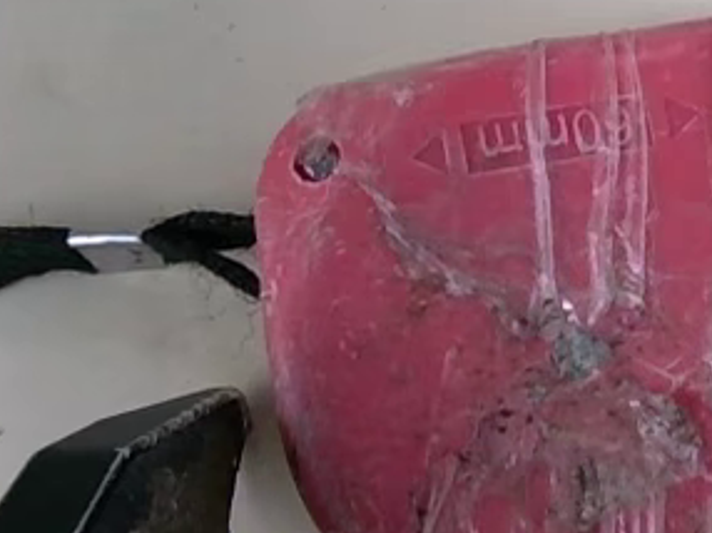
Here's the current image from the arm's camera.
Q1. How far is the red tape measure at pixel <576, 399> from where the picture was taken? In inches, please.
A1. 3.3 in

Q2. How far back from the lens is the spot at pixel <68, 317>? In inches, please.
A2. 4.4 in

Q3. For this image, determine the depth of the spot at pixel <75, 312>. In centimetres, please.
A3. 11.2 cm

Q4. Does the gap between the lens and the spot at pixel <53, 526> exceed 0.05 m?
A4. Yes

